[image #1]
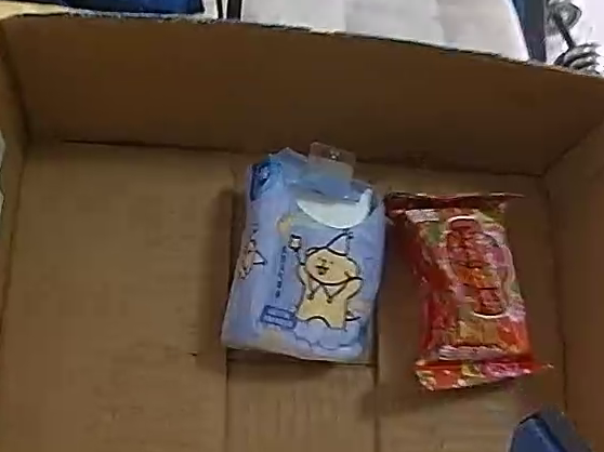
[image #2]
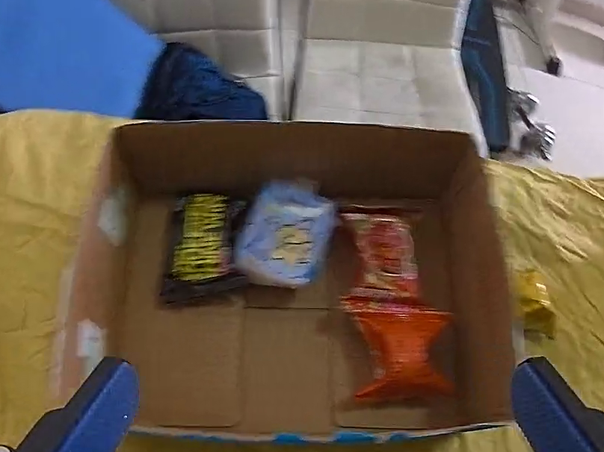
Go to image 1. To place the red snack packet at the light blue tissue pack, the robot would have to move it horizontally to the left in the image.
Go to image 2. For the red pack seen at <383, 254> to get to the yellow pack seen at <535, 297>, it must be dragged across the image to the right.
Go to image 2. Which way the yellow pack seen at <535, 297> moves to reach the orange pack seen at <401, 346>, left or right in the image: left.
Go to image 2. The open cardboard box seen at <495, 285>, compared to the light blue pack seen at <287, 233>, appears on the right side in the image.
